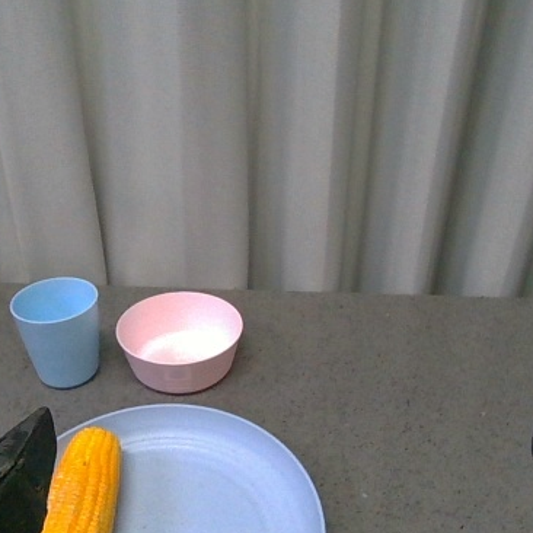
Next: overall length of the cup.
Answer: 10.4 cm
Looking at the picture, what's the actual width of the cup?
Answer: 6.7 cm
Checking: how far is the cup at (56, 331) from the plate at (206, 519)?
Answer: 20.3 cm
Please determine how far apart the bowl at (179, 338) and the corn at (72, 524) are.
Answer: 26.4 cm
